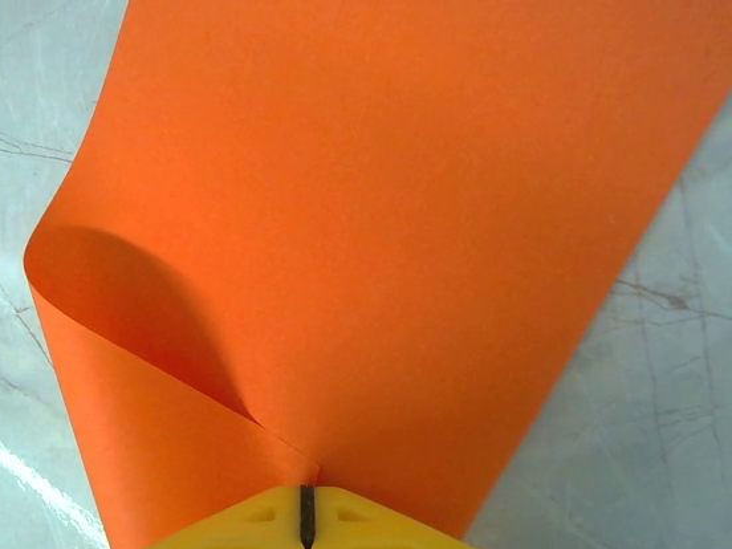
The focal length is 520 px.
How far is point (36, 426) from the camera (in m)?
0.115
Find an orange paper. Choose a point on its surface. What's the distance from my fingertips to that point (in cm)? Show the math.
Where the fingertips would meet: at (309, 516), depth ≈ 9.3 cm
Orange paper: at (338, 231), depth ≈ 8.6 cm
Forward = object depth - fingertip depth = 8.6 - 9.3 = -0.7 cm
Right of the fingertips ≈ 0.5 cm
Down from the fingertips ≈ -5.0 cm
Straight-line distance = √(forward² + right² + down²) = √((-0.7)² + 0.5² + (-5.0)²) = 5.1 cm
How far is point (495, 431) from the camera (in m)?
0.082
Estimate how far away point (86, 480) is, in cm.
11.2
